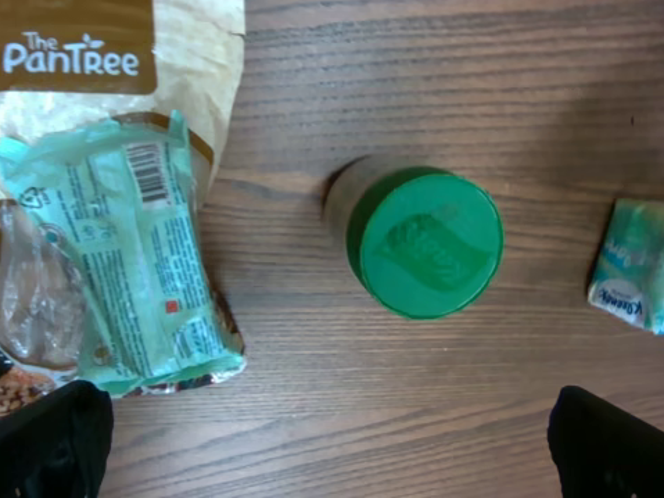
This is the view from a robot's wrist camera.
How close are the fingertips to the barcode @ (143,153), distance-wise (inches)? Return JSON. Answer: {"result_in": 5.5}
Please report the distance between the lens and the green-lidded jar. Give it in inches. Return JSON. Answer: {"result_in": 7.4}
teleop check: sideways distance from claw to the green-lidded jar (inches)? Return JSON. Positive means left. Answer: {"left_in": -1.5}
